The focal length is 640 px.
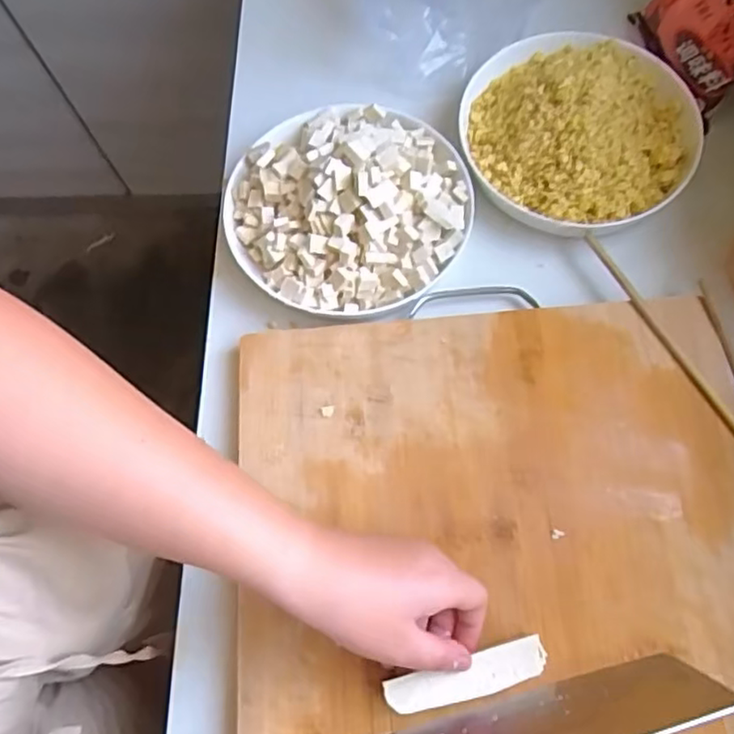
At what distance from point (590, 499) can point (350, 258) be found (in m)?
0.250

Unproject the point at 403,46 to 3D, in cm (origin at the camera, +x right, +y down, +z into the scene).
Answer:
(3.4, -29.5, 58.5)

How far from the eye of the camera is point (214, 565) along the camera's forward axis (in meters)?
0.337

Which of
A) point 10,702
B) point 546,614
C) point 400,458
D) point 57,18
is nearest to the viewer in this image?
point 10,702

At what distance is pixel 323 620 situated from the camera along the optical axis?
33.9 centimetres

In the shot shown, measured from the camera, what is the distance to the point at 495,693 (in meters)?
0.378

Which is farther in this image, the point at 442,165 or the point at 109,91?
the point at 109,91

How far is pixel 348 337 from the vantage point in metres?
0.498

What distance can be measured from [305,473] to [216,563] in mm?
137

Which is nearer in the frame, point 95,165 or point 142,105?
point 142,105

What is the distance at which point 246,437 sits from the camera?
479 mm

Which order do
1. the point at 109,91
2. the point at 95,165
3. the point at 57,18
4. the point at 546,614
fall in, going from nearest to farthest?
1. the point at 546,614
2. the point at 57,18
3. the point at 109,91
4. the point at 95,165

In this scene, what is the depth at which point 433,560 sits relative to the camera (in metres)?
0.372

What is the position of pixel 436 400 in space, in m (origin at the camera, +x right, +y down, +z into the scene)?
(0.052, 0.025, 0.474)

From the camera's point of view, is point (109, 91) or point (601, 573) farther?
point (109, 91)

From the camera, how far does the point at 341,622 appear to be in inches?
13.40

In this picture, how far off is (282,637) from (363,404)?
0.168 metres

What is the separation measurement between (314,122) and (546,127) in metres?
0.192

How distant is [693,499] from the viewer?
0.432 meters

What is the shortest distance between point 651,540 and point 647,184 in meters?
0.285

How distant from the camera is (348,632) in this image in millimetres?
343

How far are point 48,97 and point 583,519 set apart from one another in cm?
106.8

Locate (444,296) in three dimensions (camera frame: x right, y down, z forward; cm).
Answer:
(6.4, -5.7, 51.6)
